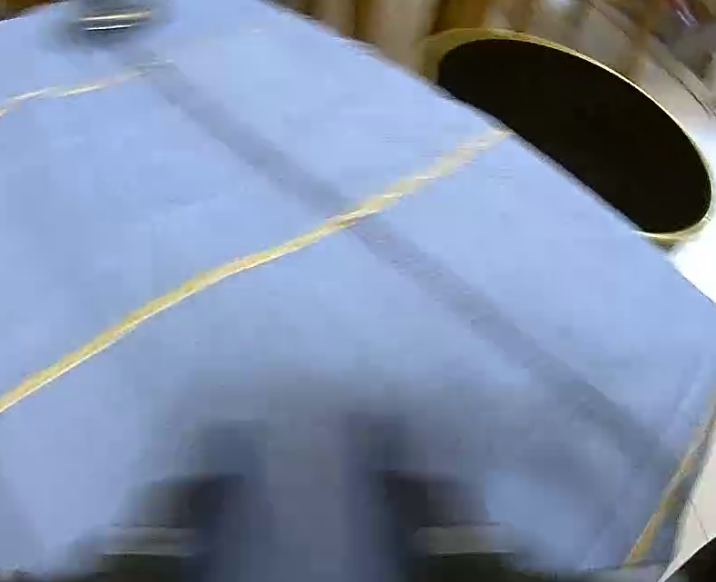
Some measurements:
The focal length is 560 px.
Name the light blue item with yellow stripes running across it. A cloth
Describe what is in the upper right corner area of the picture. It is a round black object with a thin yellowish rim.
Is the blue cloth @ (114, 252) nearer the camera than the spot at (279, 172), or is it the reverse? The blue cloth @ (114, 252).
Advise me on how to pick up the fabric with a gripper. Pinch a fold or an edge of it and lift slowly so that it doesn't slip.
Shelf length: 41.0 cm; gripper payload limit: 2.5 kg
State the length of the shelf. 41.0 cm
